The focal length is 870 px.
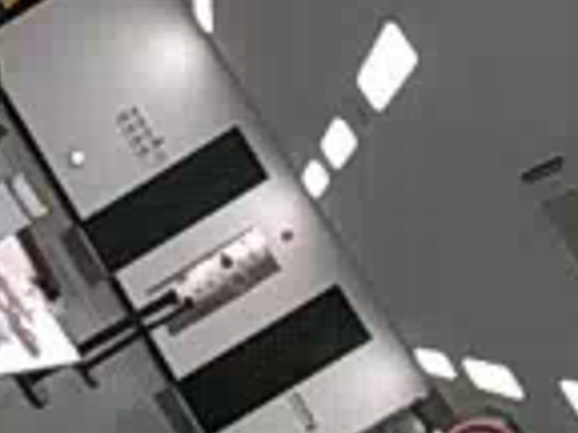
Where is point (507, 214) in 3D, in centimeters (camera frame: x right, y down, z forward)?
(120.8, -1.3, 521.6)

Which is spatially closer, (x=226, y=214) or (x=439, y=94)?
(x=439, y=94)

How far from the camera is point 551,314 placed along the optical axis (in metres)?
5.55

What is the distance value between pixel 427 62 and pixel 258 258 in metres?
4.88

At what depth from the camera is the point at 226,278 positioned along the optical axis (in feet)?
31.35

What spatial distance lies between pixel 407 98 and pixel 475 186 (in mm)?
695

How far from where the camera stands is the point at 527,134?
14.489 feet

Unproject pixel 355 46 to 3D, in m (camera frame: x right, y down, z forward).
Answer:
(0.409, -1.131, 5.913)

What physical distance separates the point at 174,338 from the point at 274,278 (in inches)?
50.53

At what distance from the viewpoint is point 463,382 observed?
872.1cm

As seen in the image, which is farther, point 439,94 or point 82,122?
point 82,122

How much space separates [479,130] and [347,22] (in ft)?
4.41

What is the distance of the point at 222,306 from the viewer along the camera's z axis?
959.7 centimetres

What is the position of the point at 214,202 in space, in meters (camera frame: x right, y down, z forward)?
(-0.822, -0.151, 9.308)

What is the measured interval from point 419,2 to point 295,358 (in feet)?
19.45

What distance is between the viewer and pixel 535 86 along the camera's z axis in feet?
13.32

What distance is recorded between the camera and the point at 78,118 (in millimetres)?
8700

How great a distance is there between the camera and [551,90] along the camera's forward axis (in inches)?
155.65

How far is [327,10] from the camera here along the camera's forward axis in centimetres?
596.9

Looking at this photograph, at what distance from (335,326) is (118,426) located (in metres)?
4.05
